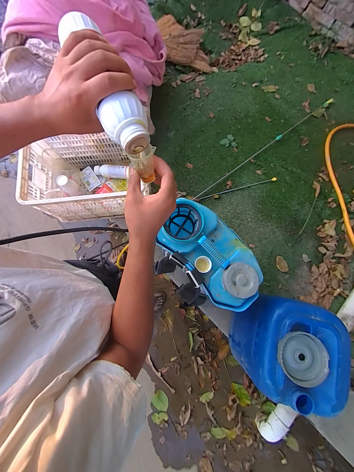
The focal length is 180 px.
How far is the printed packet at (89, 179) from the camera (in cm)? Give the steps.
Edges: (83, 168), (95, 188)
Real size ≈ 13.5 cm
Size in pixels = √((95 - 83)² + (188 - 168)²) = 23 px
Depth = focal length · real size / size in pixels = 180 · 13.5 / 23 = 105.7 cm
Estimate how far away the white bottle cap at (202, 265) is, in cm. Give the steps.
Edges: (203, 255), (203, 273)
Real size ≈ 5.3 cm
Size in pixels = 273 - 255 = 18 px
Depth = focal length · real size / size in pixels = 180 · 5.3 / 18 = 53.0 cm
